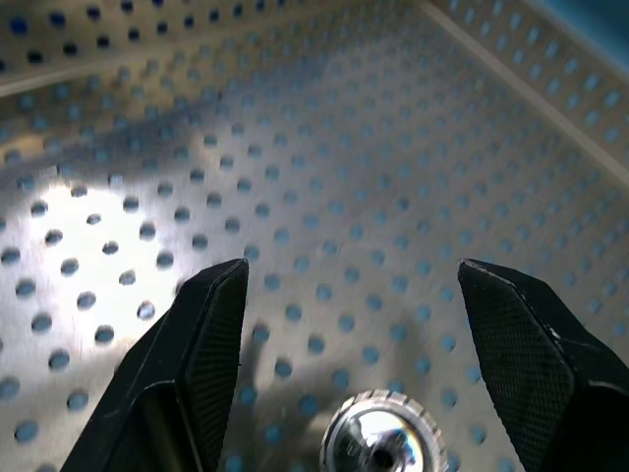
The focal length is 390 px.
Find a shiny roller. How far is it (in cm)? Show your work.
Location: (376, 433)
Opposite edges: (325, 430), (440, 430)
Size in the image = 440 - 325 = 115 px
Physical size ≈ 4.0 cm
Distance = focal length · physical size / size in the image = 390 · 4.0 / 115 = 13.6 cm
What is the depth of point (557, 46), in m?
0.244
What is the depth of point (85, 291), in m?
0.147
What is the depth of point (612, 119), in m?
0.235
